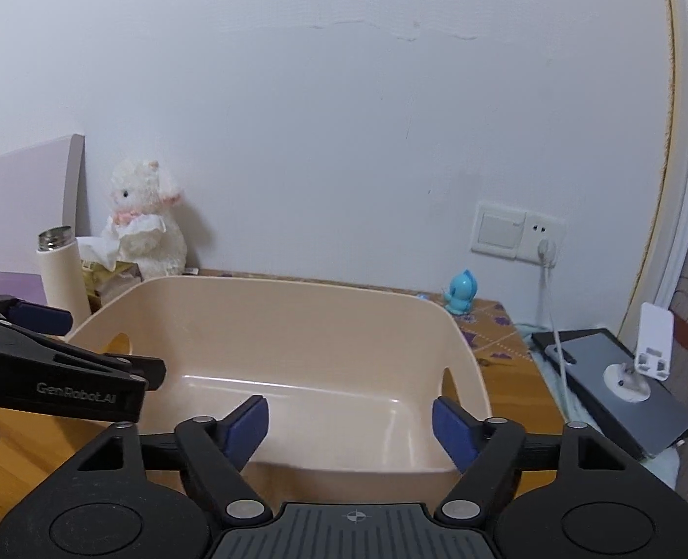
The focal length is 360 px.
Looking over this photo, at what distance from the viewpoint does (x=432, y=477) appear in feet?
0.49

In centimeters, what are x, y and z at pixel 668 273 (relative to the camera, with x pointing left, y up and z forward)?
(-66.9, 3.6, 53.2)

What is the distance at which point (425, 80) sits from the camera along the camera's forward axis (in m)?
0.52

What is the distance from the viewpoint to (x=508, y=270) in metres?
0.62

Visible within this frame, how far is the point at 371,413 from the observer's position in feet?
1.12

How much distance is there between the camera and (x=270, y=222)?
632mm

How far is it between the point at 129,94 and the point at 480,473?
2.532ft

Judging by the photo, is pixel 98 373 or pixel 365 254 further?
pixel 365 254

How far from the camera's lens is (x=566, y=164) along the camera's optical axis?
1.754ft

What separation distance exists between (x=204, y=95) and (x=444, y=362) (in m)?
0.57

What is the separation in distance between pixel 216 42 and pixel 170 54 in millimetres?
94

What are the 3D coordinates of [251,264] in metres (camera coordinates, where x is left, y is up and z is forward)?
(0.171, 0.030, 0.665)

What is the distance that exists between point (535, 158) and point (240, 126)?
502 millimetres

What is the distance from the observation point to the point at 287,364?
1.193 ft

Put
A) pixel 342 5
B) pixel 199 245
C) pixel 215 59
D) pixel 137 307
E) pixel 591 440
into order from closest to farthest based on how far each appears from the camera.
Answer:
1. pixel 591 440
2. pixel 137 307
3. pixel 342 5
4. pixel 215 59
5. pixel 199 245

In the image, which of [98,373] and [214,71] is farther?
[214,71]

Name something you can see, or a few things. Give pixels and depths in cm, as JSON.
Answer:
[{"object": "white phone stand", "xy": [652, 361], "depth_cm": 38.6}]

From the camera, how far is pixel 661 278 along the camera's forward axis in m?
0.55
